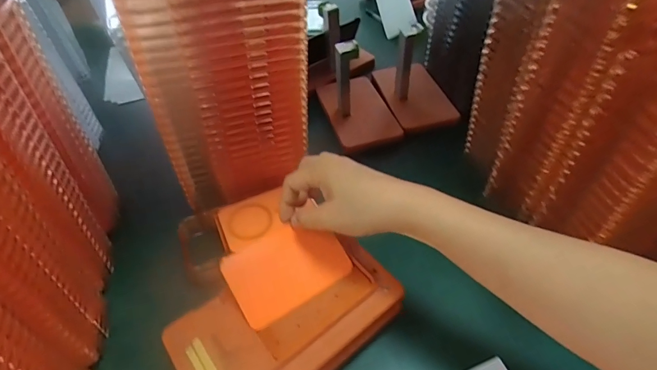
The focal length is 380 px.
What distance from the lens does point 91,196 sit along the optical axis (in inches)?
17.01

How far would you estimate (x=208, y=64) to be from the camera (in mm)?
365

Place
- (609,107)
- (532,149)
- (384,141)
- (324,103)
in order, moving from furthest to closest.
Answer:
(324,103)
(384,141)
(532,149)
(609,107)

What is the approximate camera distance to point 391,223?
11.54 inches

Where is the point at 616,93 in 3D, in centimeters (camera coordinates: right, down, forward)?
(21.1, -6.7, 27.5)

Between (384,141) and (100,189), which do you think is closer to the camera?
(100,189)

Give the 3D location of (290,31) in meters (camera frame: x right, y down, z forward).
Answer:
(-0.038, -0.152, 0.375)

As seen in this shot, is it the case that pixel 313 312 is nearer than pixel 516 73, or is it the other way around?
pixel 313 312

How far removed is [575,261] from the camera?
0.24 metres

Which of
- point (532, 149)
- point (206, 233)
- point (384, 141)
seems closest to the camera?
point (532, 149)

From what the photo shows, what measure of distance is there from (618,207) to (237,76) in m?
0.35

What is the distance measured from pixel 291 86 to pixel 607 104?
294 millimetres

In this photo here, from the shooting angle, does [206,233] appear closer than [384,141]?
Yes

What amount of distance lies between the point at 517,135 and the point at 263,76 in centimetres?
28.0

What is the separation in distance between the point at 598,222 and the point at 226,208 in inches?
15.23

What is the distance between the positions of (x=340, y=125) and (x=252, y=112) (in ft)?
0.71

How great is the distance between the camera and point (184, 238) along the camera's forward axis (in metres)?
0.45

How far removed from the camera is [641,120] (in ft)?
0.85

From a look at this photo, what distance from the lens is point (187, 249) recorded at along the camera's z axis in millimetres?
442

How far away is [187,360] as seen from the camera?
319 millimetres

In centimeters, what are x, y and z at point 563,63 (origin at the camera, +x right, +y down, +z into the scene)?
(20.5, -10.6, 32.9)

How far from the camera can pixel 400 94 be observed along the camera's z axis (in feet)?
2.08

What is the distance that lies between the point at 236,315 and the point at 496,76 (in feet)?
1.24
